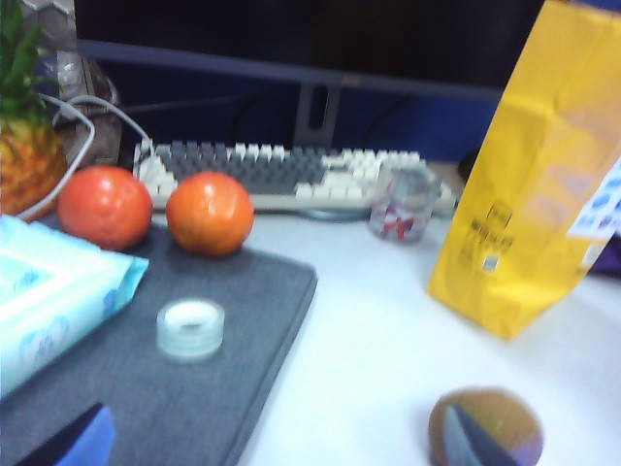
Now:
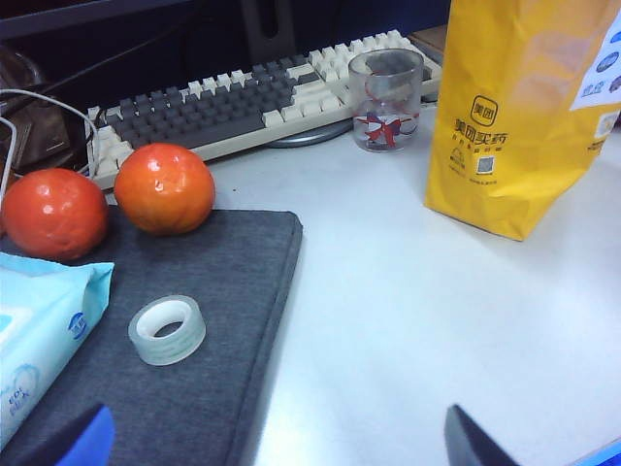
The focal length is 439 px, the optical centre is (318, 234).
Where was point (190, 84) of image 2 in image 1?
[237, 145]
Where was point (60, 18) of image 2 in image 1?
[162, 59]
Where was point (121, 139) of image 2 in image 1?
[167, 170]
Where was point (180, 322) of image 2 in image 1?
[202, 325]
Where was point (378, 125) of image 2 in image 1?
[394, 219]
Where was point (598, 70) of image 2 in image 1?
[593, 205]
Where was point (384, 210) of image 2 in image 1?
[390, 287]
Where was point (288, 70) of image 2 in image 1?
[323, 157]
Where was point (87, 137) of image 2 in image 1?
[136, 160]
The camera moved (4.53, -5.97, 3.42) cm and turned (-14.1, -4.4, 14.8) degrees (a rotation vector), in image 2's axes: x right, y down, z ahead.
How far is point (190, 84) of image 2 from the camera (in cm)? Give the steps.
In image 1: (237, 145)
Lens distortion: small
With the camera's turn undone = (237, 145) rotated by (14.1, 4.4, -14.8) degrees = (231, 49)
Shift in x = 231 - 190 = 41 px
Pixels from centre = 231 - 318 = -87 px
Depth = (focal length · move right - pixels from centre · move ahead) / shift = (439 · 4.53 - (-87) · 3.42) / 41 = (1988.67 - (-297.54)) / 41 = 2286.21 / 41 = 55.8 cm
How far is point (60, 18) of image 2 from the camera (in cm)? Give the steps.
In image 1: (162, 59)
Lens distortion: small
With the camera's turn undone = (162, 59) rotated by (14.1, 4.4, -14.8) degrees = (124, -24)
Shift in x = 124 - 60 = 64 px
Pixels from centre = 124 - 318 = -194 px
Depth = (focal length · move right - pixels from centre · move ahead) / shift = (439 · 4.53 - (-194) · 3.42) / 64 = (1988.67 - (-663.48)) / 64 = 2652.15 / 64 = 41.4 cm
